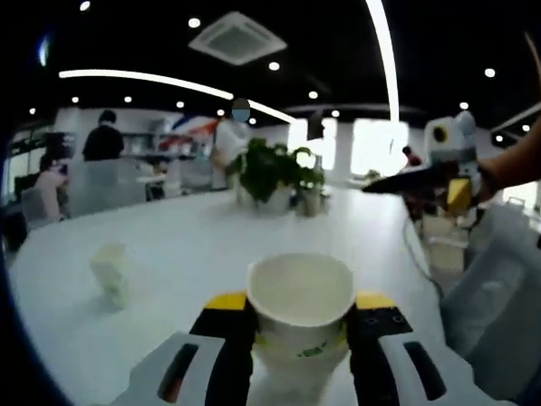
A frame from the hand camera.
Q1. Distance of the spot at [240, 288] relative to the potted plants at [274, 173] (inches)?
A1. 19.0 in

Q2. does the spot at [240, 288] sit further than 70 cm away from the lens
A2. no

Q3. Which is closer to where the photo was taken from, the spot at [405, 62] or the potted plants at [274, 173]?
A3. the potted plants at [274, 173]

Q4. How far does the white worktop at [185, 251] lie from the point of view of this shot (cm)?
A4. 40.8 cm

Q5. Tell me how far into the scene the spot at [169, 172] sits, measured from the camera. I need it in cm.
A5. 235.2 cm

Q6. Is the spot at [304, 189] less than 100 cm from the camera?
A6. yes

